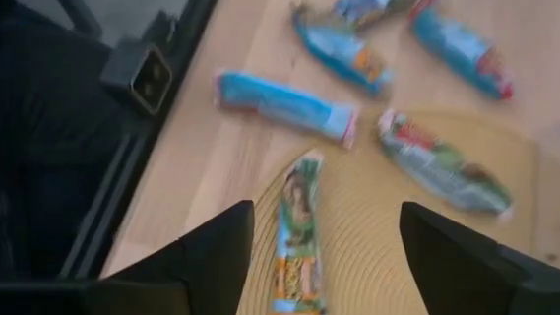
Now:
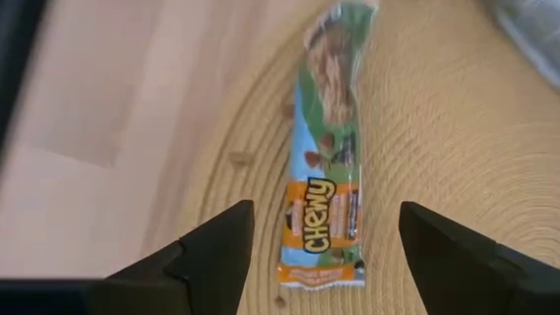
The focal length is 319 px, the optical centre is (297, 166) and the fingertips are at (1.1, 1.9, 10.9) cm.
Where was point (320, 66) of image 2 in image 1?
[290, 193]
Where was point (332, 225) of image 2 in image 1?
[302, 285]
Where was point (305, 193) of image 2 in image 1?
[285, 265]
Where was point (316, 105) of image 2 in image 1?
[289, 214]
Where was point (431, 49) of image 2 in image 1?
[357, 178]
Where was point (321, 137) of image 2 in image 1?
[293, 231]
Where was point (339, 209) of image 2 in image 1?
[305, 274]
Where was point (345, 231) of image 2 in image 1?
[310, 289]
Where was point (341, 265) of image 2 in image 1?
[310, 310]
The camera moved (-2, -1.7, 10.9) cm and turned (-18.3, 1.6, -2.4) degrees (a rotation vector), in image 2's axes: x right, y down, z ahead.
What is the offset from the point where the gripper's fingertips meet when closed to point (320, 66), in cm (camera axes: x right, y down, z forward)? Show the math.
In image 1: (290, 193)
Lens distortion: small
Corrected for the turn = (290, 193) rotated by (18.3, -1.6, 2.4) degrees = (282, 89)
Shift in x = 282 - 320 = -38 px
Pixels from centre = 282 - 297 = -15 px
Depth = (focal length * move right - pixels from centre * move ahead) / shift = (319 * (-2) - (-15) * 10.9) / (-38) = (-638 - (-163.5)) / (-38) = -474.5 / (-38) = 12.5 cm
Right of the camera = (x - centre x) * depth / focal length = (320 - 297) * 12.5 / 319 = 0.9 cm
Down from the camera = (y - centre y) * depth / focal length = (66 - 166) * 12.5 / 319 = -3.9 cm
From the fingertips = (right, down, depth) - fingertips = (0.9, -3.9, 12.5) - (1.1, 1.9, 10.9) = (-0.2, -5.8, 1.6) cm
Between the fingers? no
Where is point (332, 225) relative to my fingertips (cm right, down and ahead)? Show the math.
In image 1: (302, 285)
Lens distortion: small
Corrected for the turn = (302, 285) rotated by (18.3, -1.6, 2.4) degrees = (290, 178)
Shift in y = 178 - 225 = -47 px
Pixels from centre = 178 - 166 = 12 px
Depth = (focal length * move down - pixels from centre * move ahead) / shift = (319 * (-1.7) - 12 * 10.9) / (-47) = (-542.3 - 130.8) / (-47) = -673.1 / (-47) = 14.3 cm
Right of the camera = (x - centre x) * depth / focal length = (332 - 297) * 14.3 / 319 = 1.6 cm
Down from the camera = (y - centre y) * depth / focal length = (225 - 166) * 14.3 / 319 = 2.6 cm
From the fingertips = (right, down, depth) - fingertips = (1.6, 2.6, 14.3) - (1.1, 1.9, 10.9) = (0.5, 0.7, 3.4) cm
Between the fingers? no
